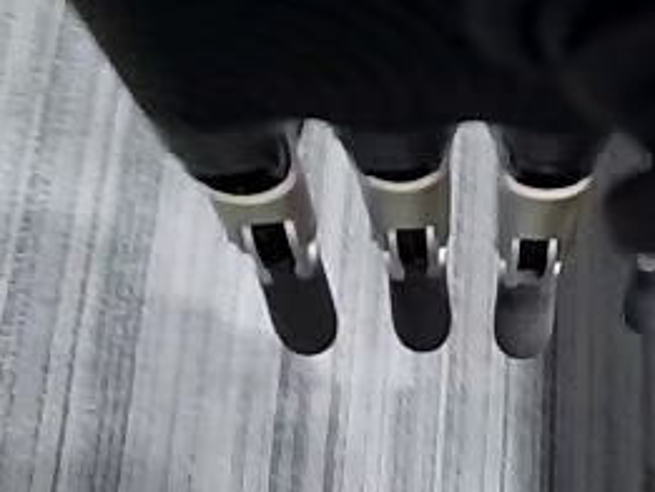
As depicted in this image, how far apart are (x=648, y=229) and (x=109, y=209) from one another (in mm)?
561

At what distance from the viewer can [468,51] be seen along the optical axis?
3.03 inches

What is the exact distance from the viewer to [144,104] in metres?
0.100

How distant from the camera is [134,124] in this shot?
0.619 meters

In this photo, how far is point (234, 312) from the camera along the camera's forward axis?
0.569 metres

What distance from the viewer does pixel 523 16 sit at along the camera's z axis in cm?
6.6

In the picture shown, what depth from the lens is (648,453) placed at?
52.3 cm

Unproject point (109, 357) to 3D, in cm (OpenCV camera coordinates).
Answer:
(-15.0, 8.0, 55.7)

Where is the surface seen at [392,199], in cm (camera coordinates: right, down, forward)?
(1.3, -0.9, 15.0)

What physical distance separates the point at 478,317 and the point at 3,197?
0.347m

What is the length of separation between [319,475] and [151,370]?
138 mm

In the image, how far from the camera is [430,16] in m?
0.074

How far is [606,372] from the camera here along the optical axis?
1.791 ft

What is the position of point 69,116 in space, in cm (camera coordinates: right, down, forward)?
(-18.2, -8.7, 62.2)

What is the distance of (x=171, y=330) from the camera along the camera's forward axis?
56.4 centimetres

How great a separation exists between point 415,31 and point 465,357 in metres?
0.498

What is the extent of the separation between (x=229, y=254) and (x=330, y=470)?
174 mm
